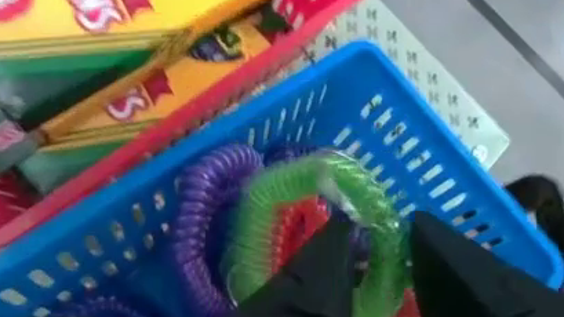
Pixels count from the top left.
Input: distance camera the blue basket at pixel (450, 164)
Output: around 15.4 centimeters
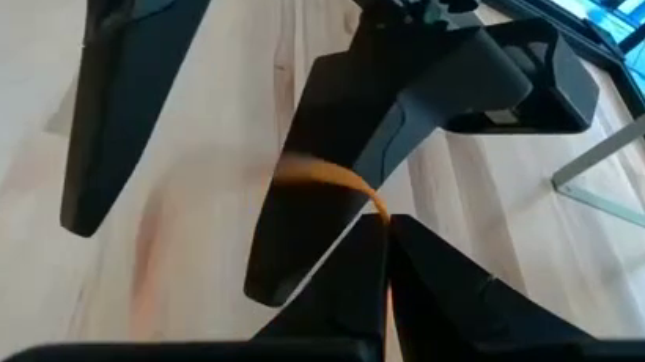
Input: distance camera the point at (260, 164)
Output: around 28.6 centimeters
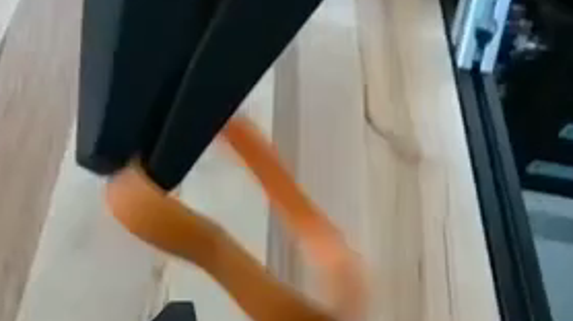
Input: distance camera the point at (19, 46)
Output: around 30.6 centimeters
